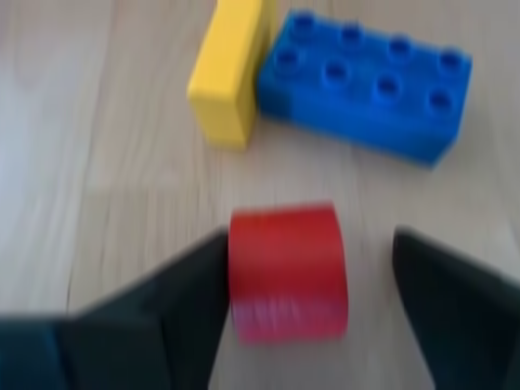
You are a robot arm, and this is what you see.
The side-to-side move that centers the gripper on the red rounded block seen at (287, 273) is 9 mm to the left.
